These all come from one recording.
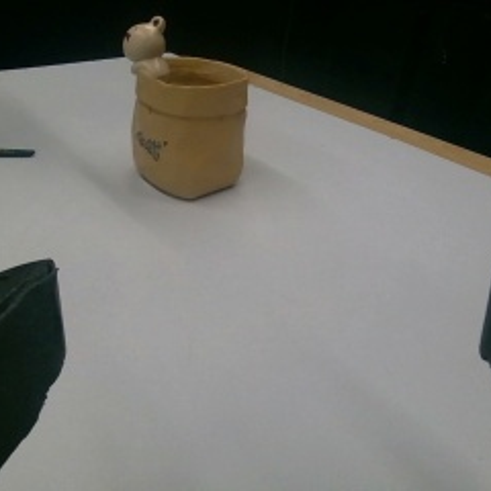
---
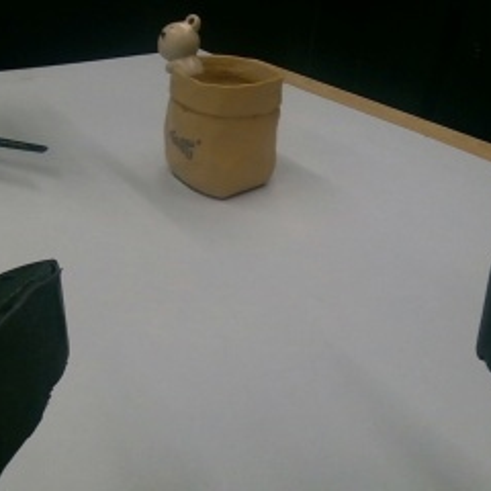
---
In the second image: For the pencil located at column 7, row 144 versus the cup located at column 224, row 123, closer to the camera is the cup.
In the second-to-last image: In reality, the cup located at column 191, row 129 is seven centimetres wide.
